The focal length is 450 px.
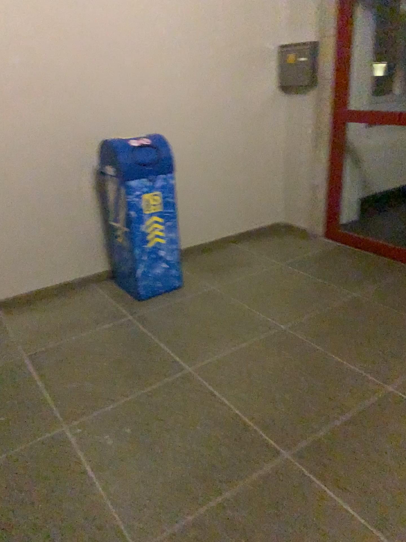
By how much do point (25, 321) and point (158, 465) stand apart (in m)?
1.56

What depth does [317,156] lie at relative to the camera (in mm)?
3982

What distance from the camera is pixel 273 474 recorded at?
1.71 metres

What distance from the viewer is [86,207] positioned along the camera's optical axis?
327cm

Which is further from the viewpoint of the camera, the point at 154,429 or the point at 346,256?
the point at 346,256

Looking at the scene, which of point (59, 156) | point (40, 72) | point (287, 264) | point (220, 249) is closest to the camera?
point (40, 72)

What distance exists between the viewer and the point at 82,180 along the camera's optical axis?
3207 millimetres

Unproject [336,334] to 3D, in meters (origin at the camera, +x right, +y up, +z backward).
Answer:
(0.78, -0.40, -2.59)

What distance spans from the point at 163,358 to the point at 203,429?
0.61 metres

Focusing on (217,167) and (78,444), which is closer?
(78,444)

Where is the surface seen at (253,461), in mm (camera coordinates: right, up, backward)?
(205, -778, -1778)

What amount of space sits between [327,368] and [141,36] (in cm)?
256

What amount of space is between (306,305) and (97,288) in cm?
153

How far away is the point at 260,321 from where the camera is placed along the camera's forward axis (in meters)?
2.78

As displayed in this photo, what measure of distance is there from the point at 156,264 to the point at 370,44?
2431 millimetres

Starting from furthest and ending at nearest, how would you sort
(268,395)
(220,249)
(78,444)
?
(220,249), (268,395), (78,444)

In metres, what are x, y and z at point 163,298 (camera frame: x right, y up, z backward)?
(-0.28, -0.23, -3.15)

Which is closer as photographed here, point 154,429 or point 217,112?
point 154,429

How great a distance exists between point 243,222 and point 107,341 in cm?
187

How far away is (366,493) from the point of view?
1614 millimetres

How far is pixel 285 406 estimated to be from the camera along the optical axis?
81.3 inches

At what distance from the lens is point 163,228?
10.2ft

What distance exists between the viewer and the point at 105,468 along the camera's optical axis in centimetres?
180
